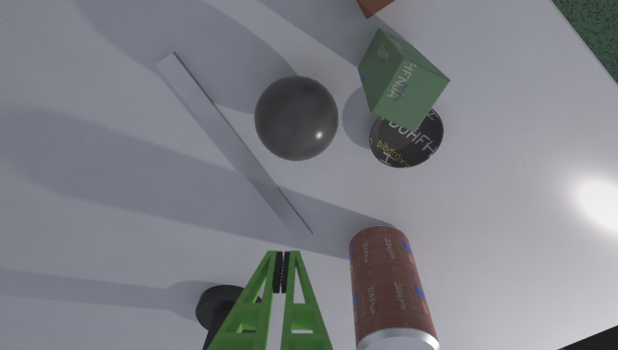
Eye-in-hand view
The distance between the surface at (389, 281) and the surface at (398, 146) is 11.8cm.
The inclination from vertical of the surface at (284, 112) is 56°.
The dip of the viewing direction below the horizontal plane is 57°.
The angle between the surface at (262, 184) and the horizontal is 0°.
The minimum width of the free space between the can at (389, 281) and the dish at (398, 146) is 7.6cm.
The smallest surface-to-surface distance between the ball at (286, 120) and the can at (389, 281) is 11.8cm.
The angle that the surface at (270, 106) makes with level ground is 50°.
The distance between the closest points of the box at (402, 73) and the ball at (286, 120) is 2.3cm.
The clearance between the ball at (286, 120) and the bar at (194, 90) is 3.7cm.
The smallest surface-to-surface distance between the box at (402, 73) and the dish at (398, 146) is 1.5cm.
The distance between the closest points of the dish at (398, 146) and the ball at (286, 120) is 3.3cm.
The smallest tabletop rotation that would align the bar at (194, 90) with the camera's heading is 35°.
